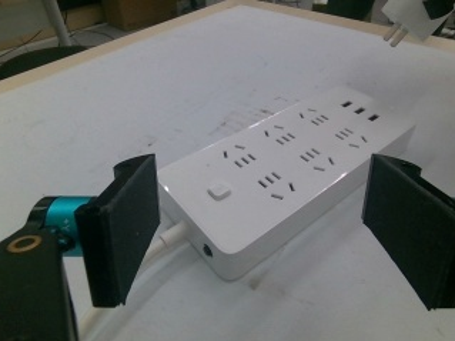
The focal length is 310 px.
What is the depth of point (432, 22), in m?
0.24
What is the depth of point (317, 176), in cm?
21.5
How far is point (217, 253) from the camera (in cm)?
17.5
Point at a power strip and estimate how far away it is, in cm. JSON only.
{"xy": [251, 189], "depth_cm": 20.5}
